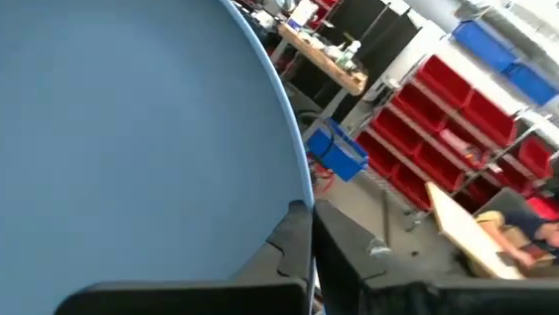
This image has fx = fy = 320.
I'm trying to figure out how much farther back the point at x=39, y=283 is than the point at x=387, y=250. Any idea? 7.1 centimeters
Find the distance between the point at x=173, y=209 and the camera. 13.7 centimeters
How far does the point at x=39, y=283 sit from the point at x=132, y=224? 5.0 centimeters
What distance is the point at x=452, y=165 from the camera at? 317.3 centimeters
How far are the point at x=428, y=177 and the point at x=173, y=209 from each other? 336.9 centimeters
How big is the depth gap between the point at x=317, y=180 and the point at x=132, y=224? 270.0 centimeters
how about the point at x=428, y=177, is it farther than 200 centimeters from the camera
Reply YES or NO. YES
